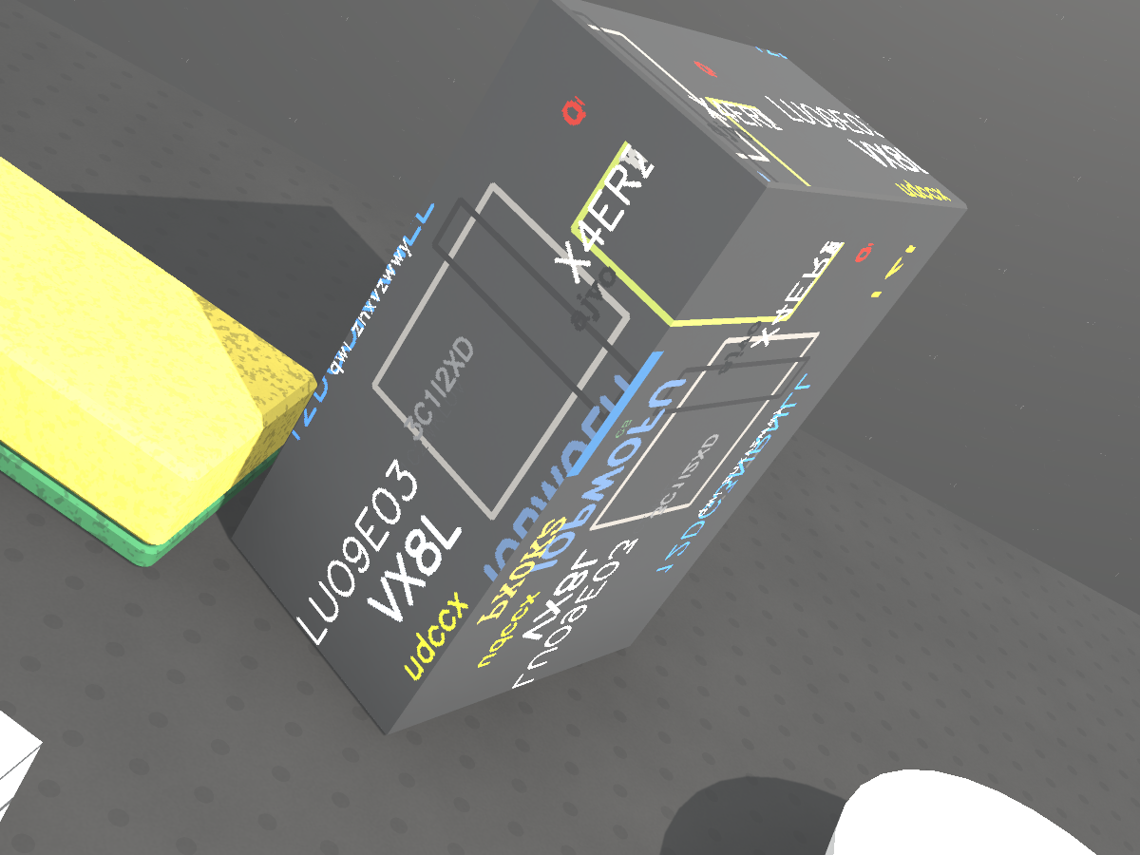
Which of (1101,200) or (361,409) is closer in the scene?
(361,409)

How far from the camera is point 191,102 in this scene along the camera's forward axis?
538 millimetres

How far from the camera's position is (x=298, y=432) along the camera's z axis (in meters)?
0.338

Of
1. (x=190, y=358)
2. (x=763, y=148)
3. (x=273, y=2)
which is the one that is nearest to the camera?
(x=763, y=148)

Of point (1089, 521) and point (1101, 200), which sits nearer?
point (1101, 200)

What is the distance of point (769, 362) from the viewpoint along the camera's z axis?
12.88 inches

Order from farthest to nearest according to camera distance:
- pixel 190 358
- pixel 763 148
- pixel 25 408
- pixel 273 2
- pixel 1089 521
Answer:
pixel 1089 521, pixel 273 2, pixel 190 358, pixel 25 408, pixel 763 148

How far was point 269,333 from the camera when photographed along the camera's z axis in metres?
0.440

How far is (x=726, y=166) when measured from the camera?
0.268 meters

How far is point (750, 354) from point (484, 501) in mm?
65

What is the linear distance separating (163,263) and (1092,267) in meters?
0.508

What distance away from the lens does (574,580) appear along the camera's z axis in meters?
0.342

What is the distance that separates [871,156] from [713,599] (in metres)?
0.173

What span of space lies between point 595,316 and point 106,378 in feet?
0.379

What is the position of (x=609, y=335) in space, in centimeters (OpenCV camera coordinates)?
(0.8, -1.8, 28.6)

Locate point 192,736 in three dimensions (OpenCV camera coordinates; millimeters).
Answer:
(-77, 63, 300)

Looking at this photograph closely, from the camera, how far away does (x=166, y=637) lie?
0.318 meters

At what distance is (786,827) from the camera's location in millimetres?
384

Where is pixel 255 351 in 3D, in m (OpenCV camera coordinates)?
(-0.079, -0.019, 0.369)

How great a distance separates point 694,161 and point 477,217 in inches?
2.06

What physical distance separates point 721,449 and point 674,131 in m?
0.096

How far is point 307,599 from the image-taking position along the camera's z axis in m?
0.341
